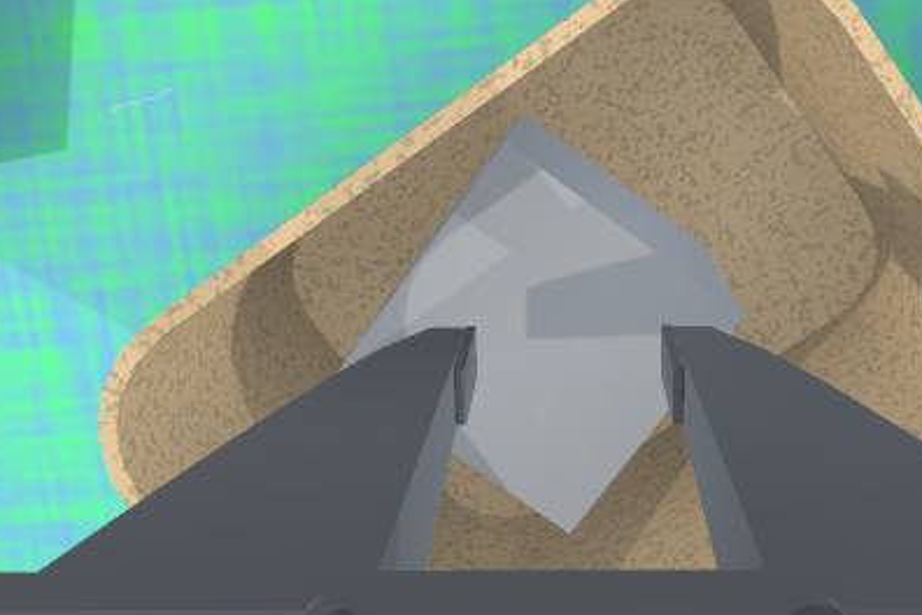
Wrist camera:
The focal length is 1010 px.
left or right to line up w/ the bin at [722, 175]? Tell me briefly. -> Compared with the jaws, the bin at [722, 175] is off to the right.
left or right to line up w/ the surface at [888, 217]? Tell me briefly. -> Compared with the jaws, the surface at [888, 217] is off to the right.
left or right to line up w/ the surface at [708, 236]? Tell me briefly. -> Compared with the jaws, the surface at [708, 236] is off to the right.
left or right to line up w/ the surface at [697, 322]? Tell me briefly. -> Compared with the jaws, the surface at [697, 322] is off to the right.
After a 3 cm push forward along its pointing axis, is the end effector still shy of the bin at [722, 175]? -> Yes.
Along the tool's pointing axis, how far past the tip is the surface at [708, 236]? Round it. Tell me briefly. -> Along the tool axis, the surface at [708, 236] sits beyond the tool tip by 6 cm.
